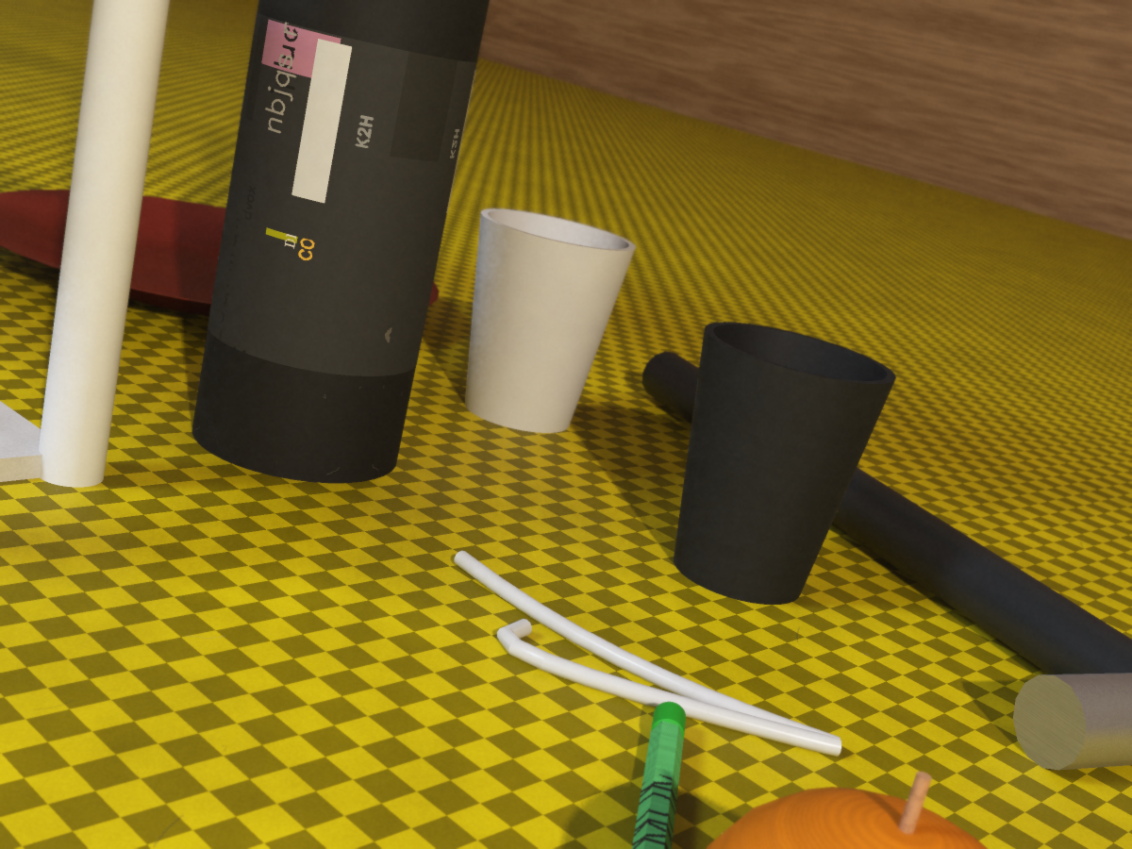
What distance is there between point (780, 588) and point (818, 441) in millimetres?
56

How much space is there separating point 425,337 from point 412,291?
0.775ft

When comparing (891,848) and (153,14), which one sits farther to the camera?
(153,14)

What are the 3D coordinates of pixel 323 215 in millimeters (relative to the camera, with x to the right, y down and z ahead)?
(-80, -69, 456)

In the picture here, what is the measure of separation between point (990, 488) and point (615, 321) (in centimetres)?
27.1

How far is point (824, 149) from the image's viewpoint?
10.483 ft

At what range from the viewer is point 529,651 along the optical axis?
1.267 feet

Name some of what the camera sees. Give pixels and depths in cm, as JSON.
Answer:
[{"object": "cup", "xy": [771, 457], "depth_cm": 44.8}]

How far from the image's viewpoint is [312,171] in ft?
1.483

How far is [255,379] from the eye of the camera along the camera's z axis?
474mm

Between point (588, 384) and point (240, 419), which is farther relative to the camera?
point (588, 384)

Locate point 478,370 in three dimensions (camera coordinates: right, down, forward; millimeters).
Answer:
(-38, -23, 599)

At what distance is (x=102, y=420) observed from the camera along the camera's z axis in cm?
43.3

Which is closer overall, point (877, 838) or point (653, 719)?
point (877, 838)

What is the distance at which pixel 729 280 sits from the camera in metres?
1.119

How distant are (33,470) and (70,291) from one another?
59mm

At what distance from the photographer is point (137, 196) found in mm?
415

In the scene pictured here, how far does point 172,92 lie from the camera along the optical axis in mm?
1484
